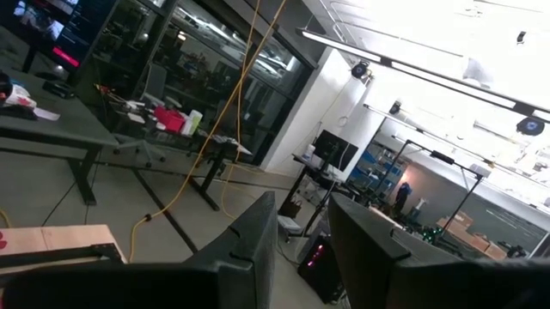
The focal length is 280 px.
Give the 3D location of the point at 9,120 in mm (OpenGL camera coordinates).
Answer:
(-822, 103, -834)

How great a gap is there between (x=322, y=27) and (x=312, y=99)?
1.263 m

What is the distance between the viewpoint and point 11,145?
230.7cm

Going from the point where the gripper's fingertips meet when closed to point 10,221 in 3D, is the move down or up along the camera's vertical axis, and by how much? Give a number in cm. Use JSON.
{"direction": "down", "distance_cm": 38.4}

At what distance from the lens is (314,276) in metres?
2.823

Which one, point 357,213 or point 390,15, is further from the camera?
point 390,15

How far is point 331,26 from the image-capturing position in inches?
185.74

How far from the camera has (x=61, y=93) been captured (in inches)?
47.30

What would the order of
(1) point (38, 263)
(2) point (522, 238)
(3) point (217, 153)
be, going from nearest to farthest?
(1) point (38, 263) < (3) point (217, 153) < (2) point (522, 238)

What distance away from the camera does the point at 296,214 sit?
389.0 centimetres

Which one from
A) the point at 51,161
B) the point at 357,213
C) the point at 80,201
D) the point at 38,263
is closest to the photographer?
the point at 357,213

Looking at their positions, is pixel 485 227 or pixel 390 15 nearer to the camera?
pixel 390 15

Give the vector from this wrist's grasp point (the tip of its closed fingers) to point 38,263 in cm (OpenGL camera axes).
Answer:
(-56.0, -23.0, -51.4)

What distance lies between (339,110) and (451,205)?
258.1 centimetres

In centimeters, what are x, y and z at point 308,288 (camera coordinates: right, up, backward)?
(27.7, -133.4, -274.7)

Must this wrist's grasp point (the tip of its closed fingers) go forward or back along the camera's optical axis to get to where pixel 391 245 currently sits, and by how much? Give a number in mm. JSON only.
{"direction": "back", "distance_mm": 45}

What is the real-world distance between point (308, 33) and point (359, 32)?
150.0cm

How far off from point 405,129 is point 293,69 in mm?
2305

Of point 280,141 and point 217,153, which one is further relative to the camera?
point 280,141

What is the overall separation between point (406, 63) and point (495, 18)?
35.85 inches

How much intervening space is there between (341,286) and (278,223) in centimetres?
115.3

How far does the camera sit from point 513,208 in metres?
4.111

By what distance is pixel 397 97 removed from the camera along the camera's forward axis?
512.5 centimetres

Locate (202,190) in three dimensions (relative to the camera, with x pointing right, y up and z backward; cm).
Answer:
(-95.5, -44.7, -341.2)

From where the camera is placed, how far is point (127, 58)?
3.353 meters

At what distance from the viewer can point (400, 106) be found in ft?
16.744

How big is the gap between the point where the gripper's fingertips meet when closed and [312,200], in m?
4.840
